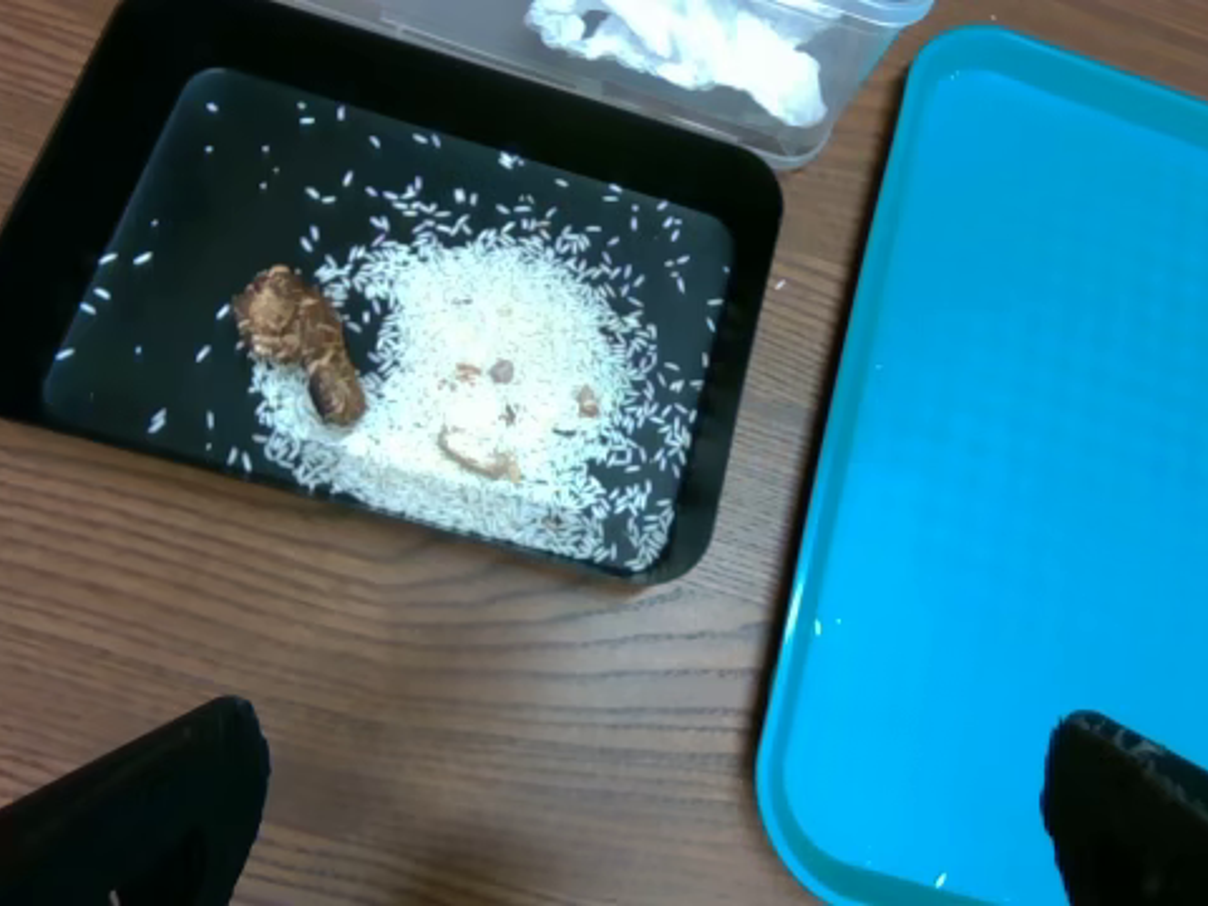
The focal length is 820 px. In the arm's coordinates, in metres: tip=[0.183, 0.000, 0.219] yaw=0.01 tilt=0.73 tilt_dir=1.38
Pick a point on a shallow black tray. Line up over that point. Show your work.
Shallow black tray: at (89, 205)
Going straight down, the gripper lands at: (549, 692)
Gap right in the image: about -0.185 m
Gap up in the image: about 0.179 m
Image right, in the arm's axes = (cos(yaw), sin(yaw)) = (cos(0.01), sin(0.01)) = (1.000, 0.010)
Image up, in the arm's axes = (-sin(yaw), cos(yaw)) = (-0.010, 1.000)
Move = gap right * image right + gap up * image up = -0.185 * (1.000, 0.010) + 0.179 * (-0.010, 1.000) = (-0.187, 0.177) m
Target = tip + move = (0.183, 0.000) + (-0.187, 0.177) = (-0.004, 0.177) m
Distance to move = sqrt((-0.187)^2 + 0.177^2) = 0.257 m
Lined up before the move (within 0.02 m)? 0.257 >= 0.02, so no
